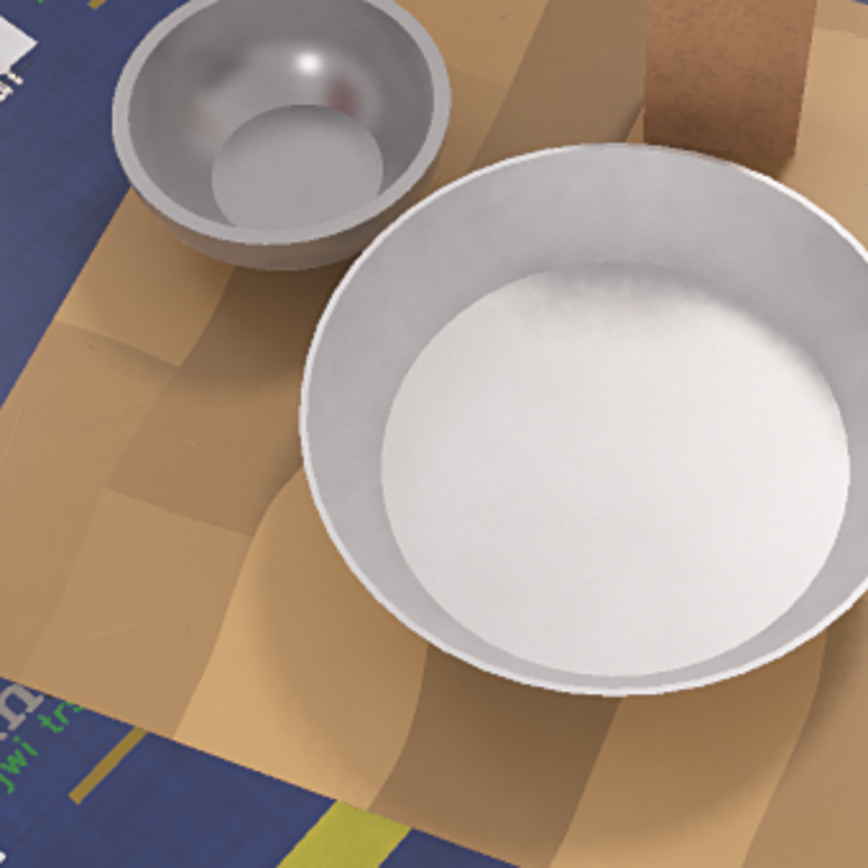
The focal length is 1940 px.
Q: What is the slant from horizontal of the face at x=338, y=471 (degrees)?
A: About 64°.
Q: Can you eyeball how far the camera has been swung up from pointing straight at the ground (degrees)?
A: About 29°.
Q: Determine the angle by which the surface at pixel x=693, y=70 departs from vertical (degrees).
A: About 0°.
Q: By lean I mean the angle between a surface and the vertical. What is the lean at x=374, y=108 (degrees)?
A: About 50°.
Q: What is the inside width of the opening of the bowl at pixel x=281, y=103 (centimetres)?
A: About 7.9 cm.
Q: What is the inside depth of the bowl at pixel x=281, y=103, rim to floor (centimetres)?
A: About 3.0 cm.
